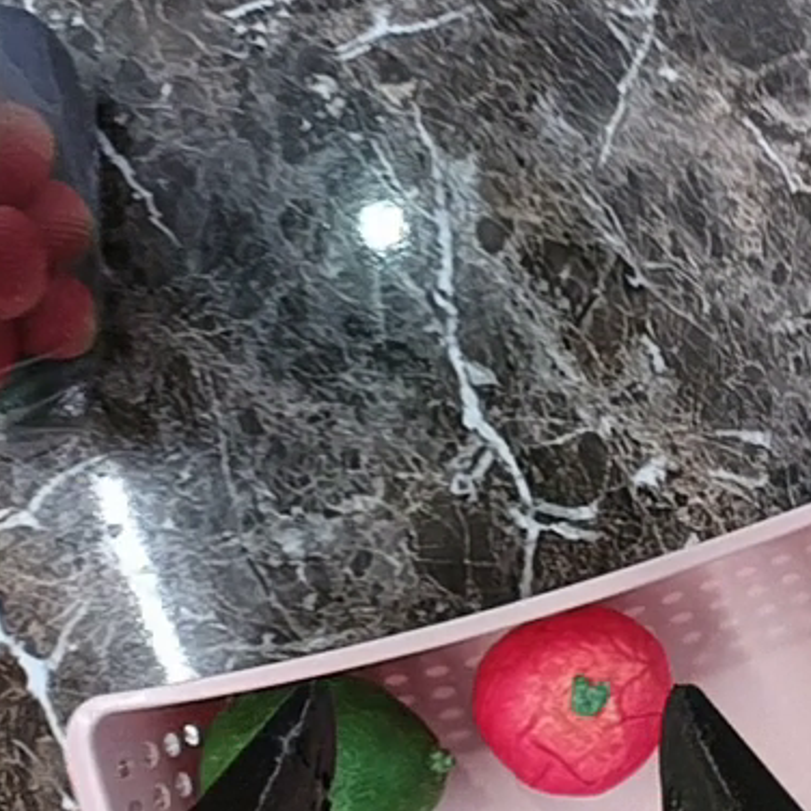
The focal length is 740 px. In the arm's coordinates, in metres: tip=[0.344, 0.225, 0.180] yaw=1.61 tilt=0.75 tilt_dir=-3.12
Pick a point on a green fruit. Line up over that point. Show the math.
Green fruit: at (393, 766)
Where the gripper would land: (495, 641)
Gap right in the image: about -0.029 m
Gap up in the image: about -0.037 m
Image right, in the arm's axes = (cos(yaw), sin(yaw)) = (cos(1.61), sin(1.61)) = (-0.039, 0.999)
Image up, in the arm's axes = (-sin(yaw), cos(yaw)) = (-0.999, -0.039)
Move = gap right * image right + gap up * image up = -0.029 * (-0.039, 0.999) + (-0.037) * (-0.999, -0.039) = (0.038, -0.028) m
New position = tip + move = (0.344, 0.225) + (0.038, -0.028) = (0.382, 0.197) m
Distance to move = sqrt(0.038^2 + (-0.028)^2) = 0.047 m
Lined up already (within 0.02 m)? 0.047 >= 0.02, so no
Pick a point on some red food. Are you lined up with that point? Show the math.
Red food: at (570, 691)
Where the gripper would land: (495, 641)
Gap right in the image: about 0.021 m
Gap up in the image: about -0.013 m
Image right, in the arm's axes = (cos(yaw), sin(yaw)) = (cos(1.61), sin(1.61)) = (-0.039, 0.999)
Image up, in the arm's axes = (-sin(yaw), cos(yaw)) = (-0.999, -0.039)
Move = gap right * image right + gap up * image up = 0.021 * (-0.039, 0.999) + (-0.013) * (-0.999, -0.039) = (0.012, 0.021) m
New position = tip + move = (0.344, 0.225) + (0.012, 0.021) = (0.356, 0.246) m
Distance to move = sqrt(0.012^2 + 0.021^2) = 0.024 m
Lined up (within 0.02 m)? 0.024 >= 0.02, so no
